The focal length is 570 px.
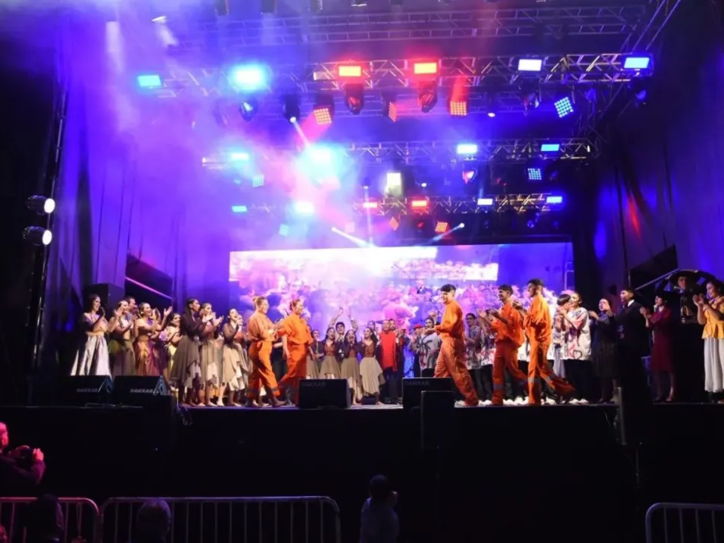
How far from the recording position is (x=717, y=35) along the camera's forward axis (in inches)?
370

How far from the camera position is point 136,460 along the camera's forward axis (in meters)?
6.78

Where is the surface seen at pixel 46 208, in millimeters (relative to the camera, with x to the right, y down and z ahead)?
(-4693, -932, 8552)

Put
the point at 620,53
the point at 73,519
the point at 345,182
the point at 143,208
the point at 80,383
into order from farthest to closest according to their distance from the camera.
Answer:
1. the point at 345,182
2. the point at 143,208
3. the point at 620,53
4. the point at 80,383
5. the point at 73,519

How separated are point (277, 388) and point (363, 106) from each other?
7.90 meters

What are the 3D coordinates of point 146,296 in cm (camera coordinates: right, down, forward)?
(-555, 64, 1482)

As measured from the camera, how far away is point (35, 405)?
8.55 metres

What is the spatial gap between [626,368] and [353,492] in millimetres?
3263

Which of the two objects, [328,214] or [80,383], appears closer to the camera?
[80,383]

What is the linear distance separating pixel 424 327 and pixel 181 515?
8.17 meters

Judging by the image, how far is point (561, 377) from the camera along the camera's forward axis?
10.1 m

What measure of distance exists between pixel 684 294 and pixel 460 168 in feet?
29.6

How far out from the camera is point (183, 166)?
16.1 metres

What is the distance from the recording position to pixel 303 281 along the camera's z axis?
18.4 meters

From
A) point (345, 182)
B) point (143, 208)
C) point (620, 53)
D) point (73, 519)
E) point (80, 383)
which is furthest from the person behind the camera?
point (345, 182)

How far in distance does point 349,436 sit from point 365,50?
827 cm

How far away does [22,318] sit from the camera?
8.84 m

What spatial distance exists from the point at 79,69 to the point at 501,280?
1290 cm

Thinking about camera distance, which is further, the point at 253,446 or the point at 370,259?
the point at 370,259

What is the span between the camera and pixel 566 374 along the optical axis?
10158 millimetres

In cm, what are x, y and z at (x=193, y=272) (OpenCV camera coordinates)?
(-518, 2, 1767)

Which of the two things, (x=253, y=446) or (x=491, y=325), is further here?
(x=491, y=325)

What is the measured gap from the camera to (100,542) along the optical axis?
15.0 ft
